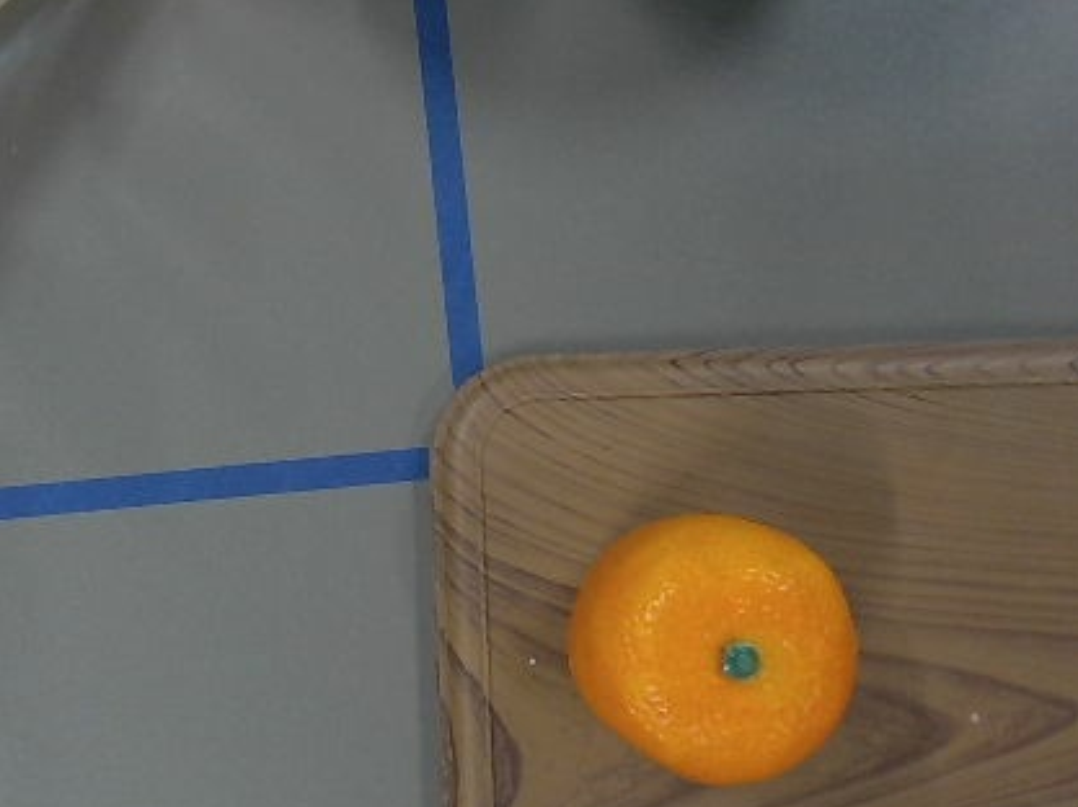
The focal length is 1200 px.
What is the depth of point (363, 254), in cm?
37.1
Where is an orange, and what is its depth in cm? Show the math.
Location: (712, 647)
Endpoints: (595, 562), (836, 722)
Size in pixels = √((836 − 595)² + (722 − 562)²) = 289 px
Real size ≈ 7.1 cm
Distance from the camera = focal length × real size ÷ size in pixels = 1200 × 7.1 ÷ 289 = 29.5 cm
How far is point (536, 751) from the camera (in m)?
0.345
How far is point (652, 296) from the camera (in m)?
0.367
